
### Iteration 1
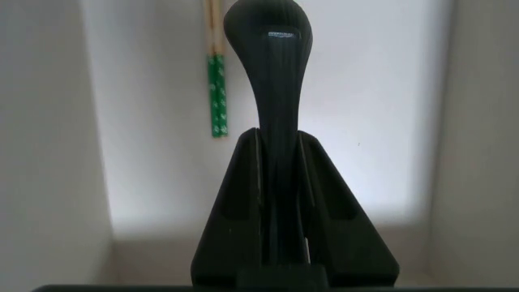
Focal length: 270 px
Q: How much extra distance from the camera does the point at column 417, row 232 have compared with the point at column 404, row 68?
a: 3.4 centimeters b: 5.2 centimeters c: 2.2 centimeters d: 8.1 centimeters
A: b

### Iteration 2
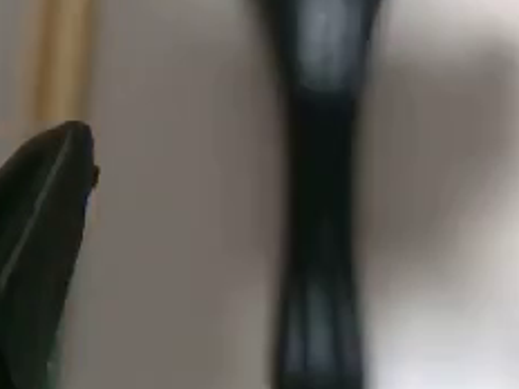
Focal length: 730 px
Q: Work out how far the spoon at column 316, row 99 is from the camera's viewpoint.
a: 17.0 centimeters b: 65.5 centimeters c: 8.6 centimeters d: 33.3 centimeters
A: a
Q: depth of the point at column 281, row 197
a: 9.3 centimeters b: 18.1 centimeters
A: b
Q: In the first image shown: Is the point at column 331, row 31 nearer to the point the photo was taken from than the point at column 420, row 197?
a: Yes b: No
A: a

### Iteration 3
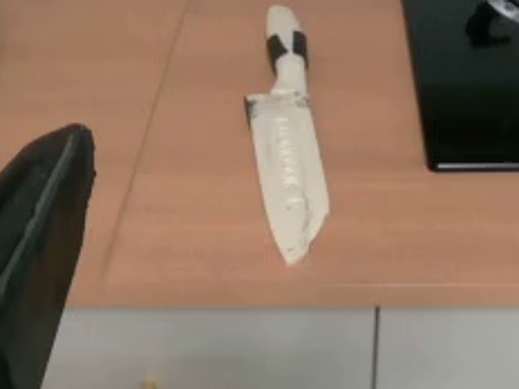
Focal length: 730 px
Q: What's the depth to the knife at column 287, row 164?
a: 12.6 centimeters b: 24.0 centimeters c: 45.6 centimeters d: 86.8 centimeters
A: c
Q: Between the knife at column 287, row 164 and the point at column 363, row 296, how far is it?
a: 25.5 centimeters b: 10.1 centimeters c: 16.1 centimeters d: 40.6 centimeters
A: b
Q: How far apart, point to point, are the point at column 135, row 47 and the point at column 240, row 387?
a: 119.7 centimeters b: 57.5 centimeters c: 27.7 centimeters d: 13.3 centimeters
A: c
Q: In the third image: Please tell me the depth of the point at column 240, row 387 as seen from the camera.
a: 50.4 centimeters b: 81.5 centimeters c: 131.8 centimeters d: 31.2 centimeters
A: a

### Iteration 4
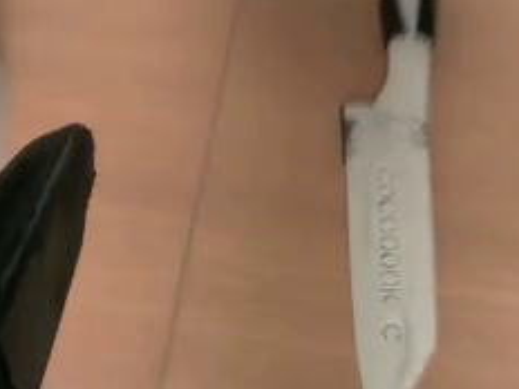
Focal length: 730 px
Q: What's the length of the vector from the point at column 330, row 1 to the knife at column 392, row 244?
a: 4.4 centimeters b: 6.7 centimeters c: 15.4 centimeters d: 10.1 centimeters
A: c
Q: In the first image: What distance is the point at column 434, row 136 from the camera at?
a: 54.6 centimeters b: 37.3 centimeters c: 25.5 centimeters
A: c
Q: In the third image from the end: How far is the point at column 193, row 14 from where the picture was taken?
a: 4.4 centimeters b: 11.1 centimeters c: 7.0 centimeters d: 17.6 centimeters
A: d

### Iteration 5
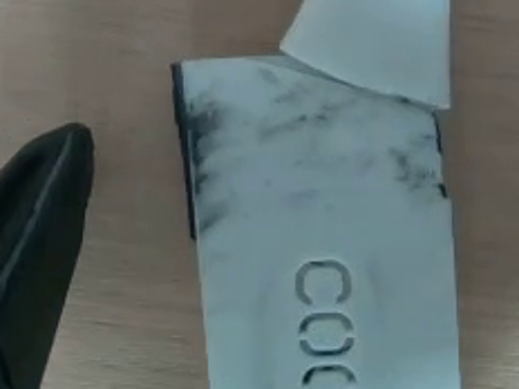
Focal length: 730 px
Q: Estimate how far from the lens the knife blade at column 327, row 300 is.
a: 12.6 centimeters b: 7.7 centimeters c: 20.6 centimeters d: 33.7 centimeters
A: a
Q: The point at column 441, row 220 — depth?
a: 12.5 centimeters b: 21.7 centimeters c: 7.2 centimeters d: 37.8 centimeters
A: a
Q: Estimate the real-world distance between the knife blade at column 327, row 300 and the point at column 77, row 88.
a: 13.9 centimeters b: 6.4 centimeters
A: b
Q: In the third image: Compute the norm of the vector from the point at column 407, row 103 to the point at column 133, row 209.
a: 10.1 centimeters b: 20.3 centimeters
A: b
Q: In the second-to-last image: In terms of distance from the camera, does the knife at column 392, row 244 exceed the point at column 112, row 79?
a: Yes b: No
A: b

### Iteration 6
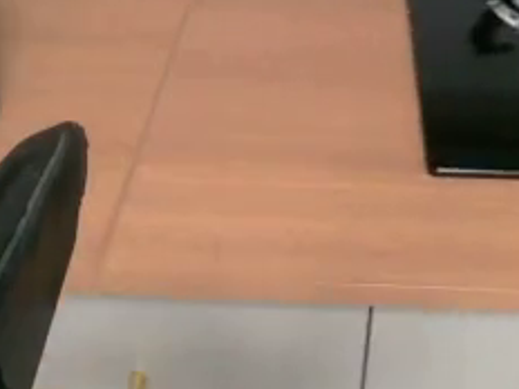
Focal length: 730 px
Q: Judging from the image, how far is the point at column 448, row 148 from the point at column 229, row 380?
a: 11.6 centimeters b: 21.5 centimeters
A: b
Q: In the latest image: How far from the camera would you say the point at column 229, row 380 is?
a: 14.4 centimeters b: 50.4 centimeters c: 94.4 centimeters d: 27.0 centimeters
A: b
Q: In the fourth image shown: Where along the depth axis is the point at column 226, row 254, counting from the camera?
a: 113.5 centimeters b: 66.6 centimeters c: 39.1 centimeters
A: c
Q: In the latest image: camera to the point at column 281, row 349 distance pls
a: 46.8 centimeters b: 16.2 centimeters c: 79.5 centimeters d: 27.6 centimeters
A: a
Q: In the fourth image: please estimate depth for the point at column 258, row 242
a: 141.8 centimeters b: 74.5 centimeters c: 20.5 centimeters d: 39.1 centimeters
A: d
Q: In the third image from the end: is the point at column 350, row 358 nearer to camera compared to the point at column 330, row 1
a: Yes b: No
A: a
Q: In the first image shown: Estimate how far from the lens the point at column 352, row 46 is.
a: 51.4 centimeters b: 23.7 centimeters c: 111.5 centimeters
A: b
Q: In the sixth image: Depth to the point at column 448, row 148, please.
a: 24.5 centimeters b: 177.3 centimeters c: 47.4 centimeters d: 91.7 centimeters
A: c
